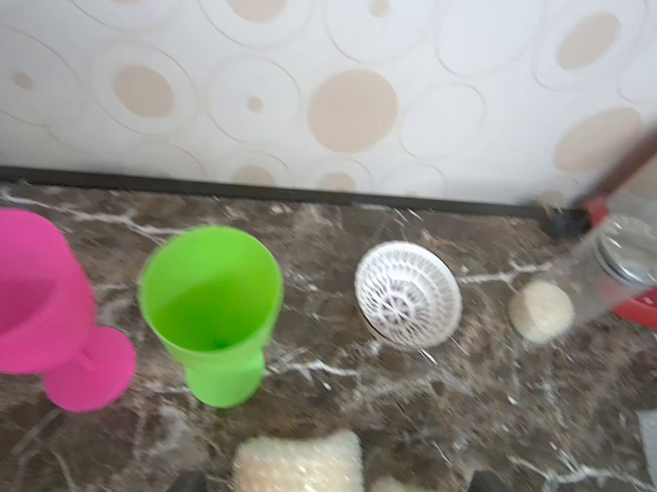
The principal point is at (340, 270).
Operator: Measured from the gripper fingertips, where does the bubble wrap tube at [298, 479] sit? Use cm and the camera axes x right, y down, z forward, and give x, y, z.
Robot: (-2.6, 8.2, 16.8)
